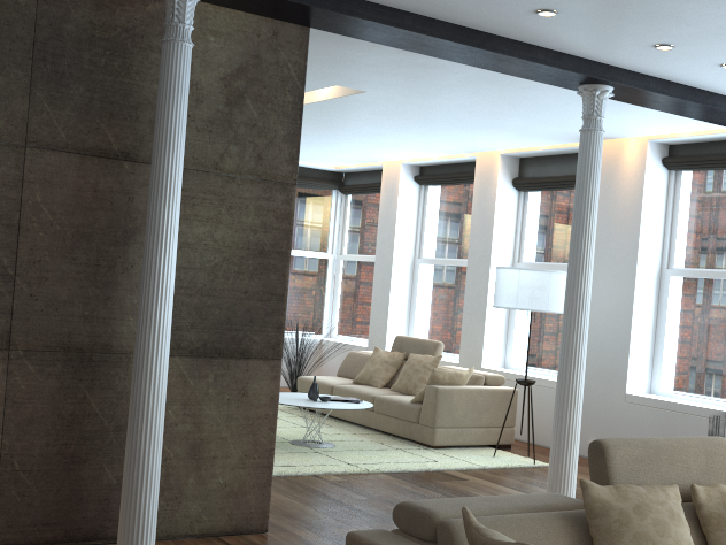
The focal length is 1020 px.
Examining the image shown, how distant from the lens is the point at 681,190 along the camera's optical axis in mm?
9486

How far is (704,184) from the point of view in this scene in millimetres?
9280

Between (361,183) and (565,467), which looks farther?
(361,183)

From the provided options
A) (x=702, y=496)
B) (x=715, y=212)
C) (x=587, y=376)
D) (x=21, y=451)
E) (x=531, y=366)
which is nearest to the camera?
(x=702, y=496)

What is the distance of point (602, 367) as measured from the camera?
9621mm

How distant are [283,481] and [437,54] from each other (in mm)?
3216

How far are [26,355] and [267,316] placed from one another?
135 cm

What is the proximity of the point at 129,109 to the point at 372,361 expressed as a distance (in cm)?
614

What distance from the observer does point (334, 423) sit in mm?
10420

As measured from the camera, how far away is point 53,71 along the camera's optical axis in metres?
5.05

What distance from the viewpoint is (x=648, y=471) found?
13.3 feet

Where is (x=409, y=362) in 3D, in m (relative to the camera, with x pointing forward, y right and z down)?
(10.51, 0.48, 0.93)

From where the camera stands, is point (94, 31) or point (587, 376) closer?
point (94, 31)

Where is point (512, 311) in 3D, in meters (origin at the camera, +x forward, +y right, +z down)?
(11.21, 1.64, 0.42)

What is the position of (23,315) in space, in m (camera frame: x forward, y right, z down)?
(5.01, -1.68, 0.21)

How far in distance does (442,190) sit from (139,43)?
7.52 meters

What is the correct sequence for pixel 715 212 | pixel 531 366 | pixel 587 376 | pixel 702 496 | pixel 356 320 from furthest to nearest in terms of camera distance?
1. pixel 356 320
2. pixel 531 366
3. pixel 587 376
4. pixel 715 212
5. pixel 702 496

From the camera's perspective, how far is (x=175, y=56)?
16.7 ft

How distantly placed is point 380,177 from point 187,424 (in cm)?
834

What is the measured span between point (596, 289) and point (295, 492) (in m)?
4.10

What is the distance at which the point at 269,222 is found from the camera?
18.8ft

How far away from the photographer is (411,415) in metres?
9.59
